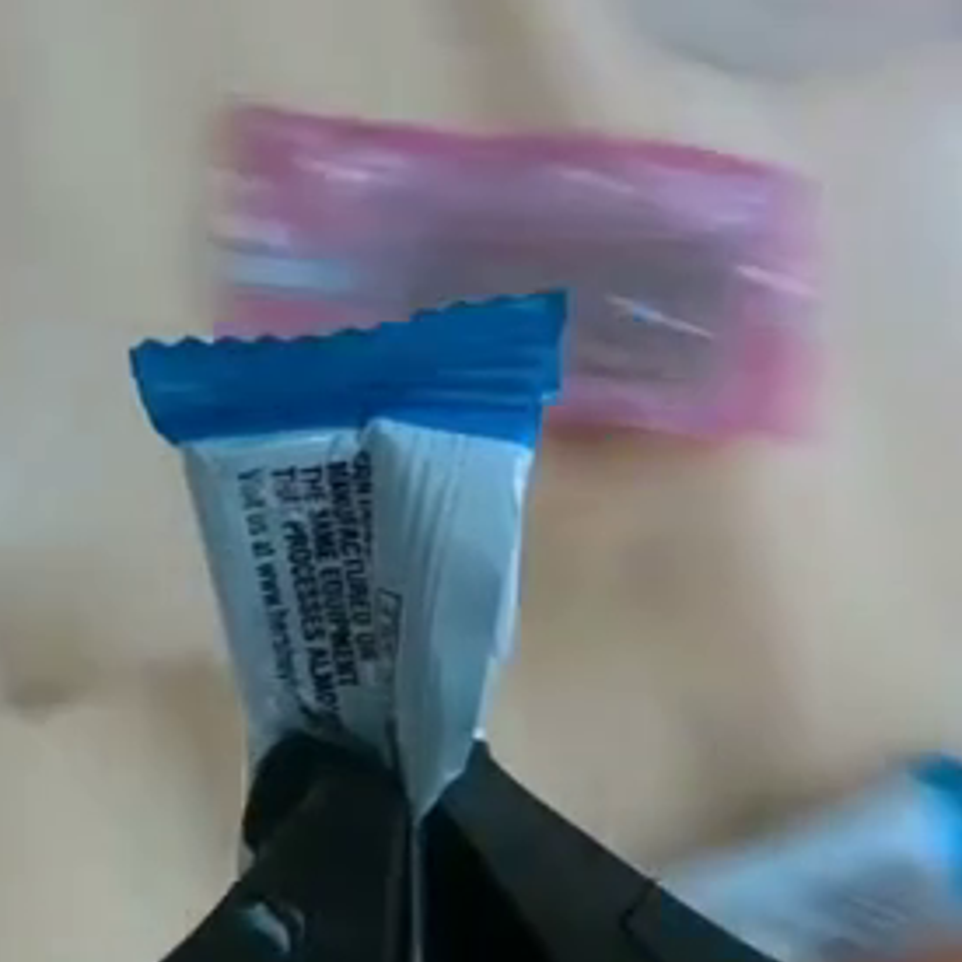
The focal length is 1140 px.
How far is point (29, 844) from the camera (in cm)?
21.1
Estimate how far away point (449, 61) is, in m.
0.212
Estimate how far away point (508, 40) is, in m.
0.213
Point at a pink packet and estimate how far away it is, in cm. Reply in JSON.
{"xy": [390, 218], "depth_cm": 21.1}
